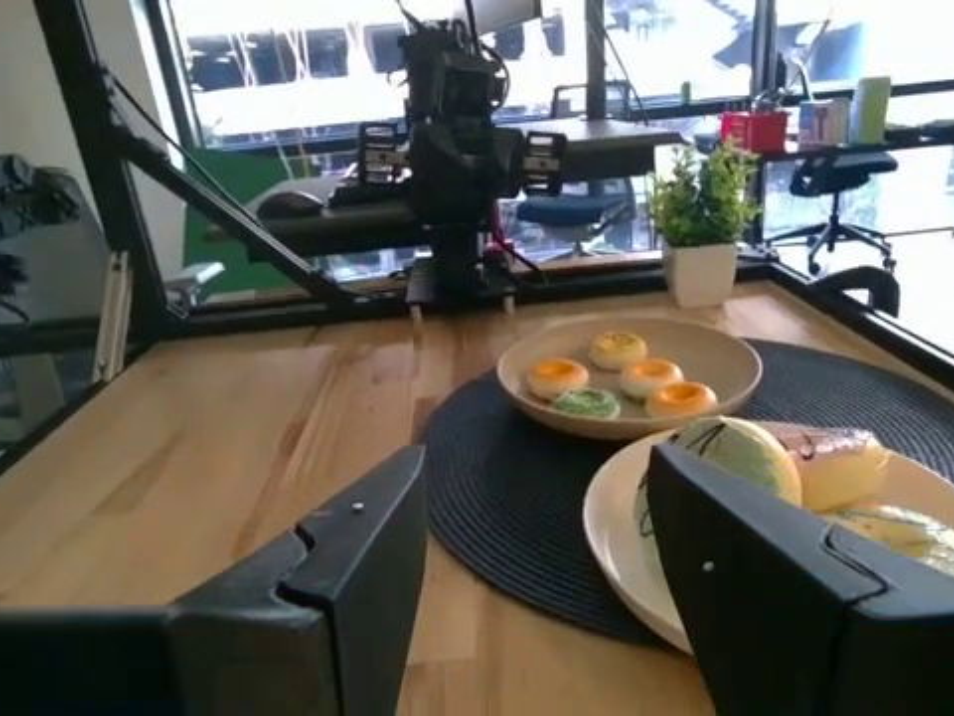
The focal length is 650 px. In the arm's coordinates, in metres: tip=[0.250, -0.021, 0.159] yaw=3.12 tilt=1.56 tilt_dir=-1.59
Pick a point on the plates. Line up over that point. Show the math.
Plates: at (638, 428)
Going straight down, the gripper lands: below the image
Error right in the image ~ 0.073 m
Error up in the image ~ 0.282 m
Image right, in the arm's axes = (cos(yaw), sin(yaw)) = (cos(3.12), sin(3.12)) = (-1.000, 0.022)
Image up, in the arm's axes = (-sin(yaw), cos(yaw)) = (-0.022, -1.000)
Move = error right * image right + error up * image up = 0.073 * (-1.000, 0.022) + 0.282 * (-0.022, -1.000) = (-0.079, -0.280) m
New position = tip + move = (0.250, -0.021) + (-0.079, -0.280) = (0.171, -0.301) m
Length of the move = sqrt((-0.079)**2 + (-0.280)**2) = 0.291 m
Lined up to begin with (within 0.02 m)? 0.291 >= 0.02, so no
